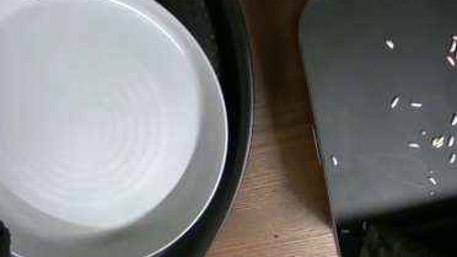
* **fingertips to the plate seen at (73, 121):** 17.5 cm
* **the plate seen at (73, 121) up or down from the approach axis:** down
